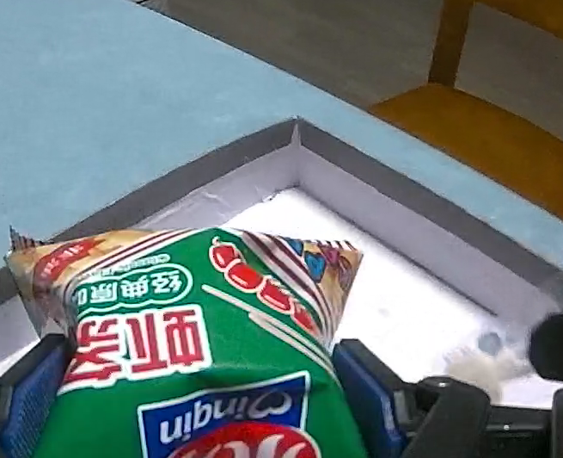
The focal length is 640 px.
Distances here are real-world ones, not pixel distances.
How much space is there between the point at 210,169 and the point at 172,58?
0.522ft

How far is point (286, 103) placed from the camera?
370mm

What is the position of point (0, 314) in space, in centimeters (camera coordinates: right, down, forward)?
(-9.8, 3.1, 20.9)

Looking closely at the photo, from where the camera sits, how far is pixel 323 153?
28.7 cm

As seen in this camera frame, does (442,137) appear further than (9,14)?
Yes

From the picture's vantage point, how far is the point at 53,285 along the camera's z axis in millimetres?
143

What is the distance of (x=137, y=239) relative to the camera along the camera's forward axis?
0.149 m

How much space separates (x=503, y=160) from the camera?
94.0 cm

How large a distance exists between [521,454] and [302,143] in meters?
0.215

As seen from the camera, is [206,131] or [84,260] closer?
[84,260]

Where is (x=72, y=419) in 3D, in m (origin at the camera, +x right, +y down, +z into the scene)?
(-0.037, 0.035, 0.108)

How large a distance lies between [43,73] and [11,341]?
21.8 cm

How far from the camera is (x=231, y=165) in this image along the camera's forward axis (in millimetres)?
278

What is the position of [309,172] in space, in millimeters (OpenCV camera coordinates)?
(13, -26, 295)

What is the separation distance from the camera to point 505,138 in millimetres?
986

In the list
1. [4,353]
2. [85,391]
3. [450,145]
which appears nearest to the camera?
[85,391]

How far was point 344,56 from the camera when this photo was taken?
77.40 inches

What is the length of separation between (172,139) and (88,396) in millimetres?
240

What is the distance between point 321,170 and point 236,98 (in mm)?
101

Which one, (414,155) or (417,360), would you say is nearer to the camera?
(417,360)

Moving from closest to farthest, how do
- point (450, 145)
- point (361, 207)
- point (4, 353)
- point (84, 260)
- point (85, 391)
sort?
1. point (85, 391)
2. point (84, 260)
3. point (4, 353)
4. point (361, 207)
5. point (450, 145)

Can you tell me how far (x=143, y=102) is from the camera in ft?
1.173

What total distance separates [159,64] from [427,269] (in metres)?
0.218
